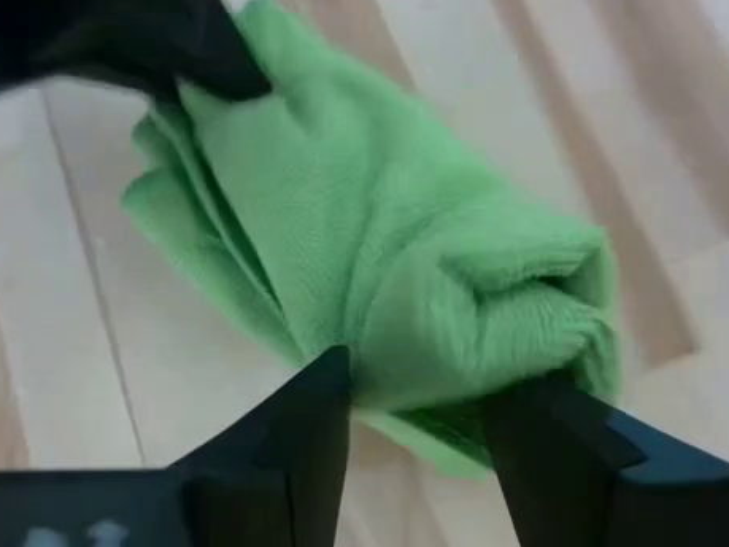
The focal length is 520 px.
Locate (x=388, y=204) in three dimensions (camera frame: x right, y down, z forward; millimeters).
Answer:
(6, -17, 130)

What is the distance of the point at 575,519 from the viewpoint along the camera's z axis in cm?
6.6

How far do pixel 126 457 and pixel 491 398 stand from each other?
0.451ft

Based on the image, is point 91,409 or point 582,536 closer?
point 582,536

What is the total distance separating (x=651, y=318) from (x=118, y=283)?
0.572 ft

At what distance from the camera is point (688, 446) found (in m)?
0.063

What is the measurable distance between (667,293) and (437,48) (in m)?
0.104

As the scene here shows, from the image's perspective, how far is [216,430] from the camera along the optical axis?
0.553ft

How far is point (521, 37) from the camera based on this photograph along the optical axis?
0.164 meters

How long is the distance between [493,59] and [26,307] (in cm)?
18.8

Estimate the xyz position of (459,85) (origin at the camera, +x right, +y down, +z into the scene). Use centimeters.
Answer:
(3.1, -6.1, 16.6)

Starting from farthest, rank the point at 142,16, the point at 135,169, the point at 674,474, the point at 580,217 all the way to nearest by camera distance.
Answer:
1. the point at 135,169
2. the point at 580,217
3. the point at 142,16
4. the point at 674,474

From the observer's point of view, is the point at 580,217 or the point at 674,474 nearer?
the point at 674,474

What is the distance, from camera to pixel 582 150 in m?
0.156

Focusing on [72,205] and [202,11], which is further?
[72,205]

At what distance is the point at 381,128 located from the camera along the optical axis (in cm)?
14.3

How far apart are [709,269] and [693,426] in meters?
0.044

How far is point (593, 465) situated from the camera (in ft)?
0.201

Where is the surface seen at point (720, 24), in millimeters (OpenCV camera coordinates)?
(106, -74, 152)

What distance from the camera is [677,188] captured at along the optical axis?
149 millimetres

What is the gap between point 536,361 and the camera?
0.090 meters

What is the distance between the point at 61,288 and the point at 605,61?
0.201 m

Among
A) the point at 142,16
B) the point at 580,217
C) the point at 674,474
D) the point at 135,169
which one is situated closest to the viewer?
the point at 674,474
